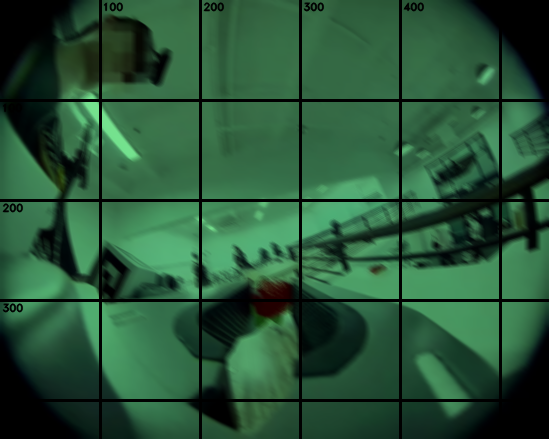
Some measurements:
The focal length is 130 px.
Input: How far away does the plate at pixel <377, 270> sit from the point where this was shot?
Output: roughly 66cm
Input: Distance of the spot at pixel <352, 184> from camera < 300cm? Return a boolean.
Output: false
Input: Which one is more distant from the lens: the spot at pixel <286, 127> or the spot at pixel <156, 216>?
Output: the spot at pixel <286, 127>
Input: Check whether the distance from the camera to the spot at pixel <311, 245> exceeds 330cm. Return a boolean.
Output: false
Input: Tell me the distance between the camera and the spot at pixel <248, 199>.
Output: roughly 278cm
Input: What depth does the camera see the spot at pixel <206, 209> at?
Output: roughly 254cm
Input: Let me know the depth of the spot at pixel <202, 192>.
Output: roughly 259cm
